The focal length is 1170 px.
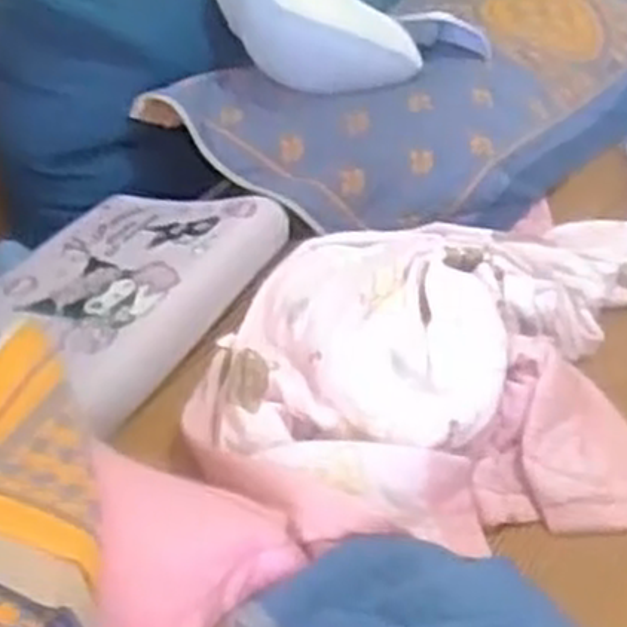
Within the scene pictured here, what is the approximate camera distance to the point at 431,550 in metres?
0.87

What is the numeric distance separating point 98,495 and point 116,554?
0.164ft

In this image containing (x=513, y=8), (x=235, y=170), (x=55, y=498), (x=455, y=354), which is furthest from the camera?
(x=513, y=8)

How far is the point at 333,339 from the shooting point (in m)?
1.03

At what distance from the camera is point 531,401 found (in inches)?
39.69

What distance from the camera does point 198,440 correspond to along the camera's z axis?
1022 millimetres

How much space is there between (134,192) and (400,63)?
0.35 meters

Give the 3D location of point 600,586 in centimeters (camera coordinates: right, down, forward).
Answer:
(22.4, 21.2, 89.6)

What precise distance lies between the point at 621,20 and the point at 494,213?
492 millimetres

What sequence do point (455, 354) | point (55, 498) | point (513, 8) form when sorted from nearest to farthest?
point (55, 498)
point (455, 354)
point (513, 8)

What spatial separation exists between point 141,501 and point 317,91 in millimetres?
683

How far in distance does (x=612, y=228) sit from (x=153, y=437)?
0.53 m

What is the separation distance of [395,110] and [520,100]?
19.5 centimetres

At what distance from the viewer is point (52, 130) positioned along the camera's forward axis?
1.37 metres

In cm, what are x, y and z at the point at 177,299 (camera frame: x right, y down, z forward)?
(-13.4, -1.3, 116.5)

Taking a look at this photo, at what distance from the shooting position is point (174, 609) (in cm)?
84.0

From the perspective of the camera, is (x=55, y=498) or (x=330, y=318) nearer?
(x=55, y=498)

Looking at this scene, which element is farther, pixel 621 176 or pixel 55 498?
pixel 621 176

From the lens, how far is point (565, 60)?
1567 millimetres

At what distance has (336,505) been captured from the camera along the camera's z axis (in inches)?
36.88

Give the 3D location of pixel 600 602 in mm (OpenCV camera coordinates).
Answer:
(221, 222, 883)

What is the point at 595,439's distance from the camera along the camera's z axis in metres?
1.00

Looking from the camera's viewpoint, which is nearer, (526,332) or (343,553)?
(343,553)
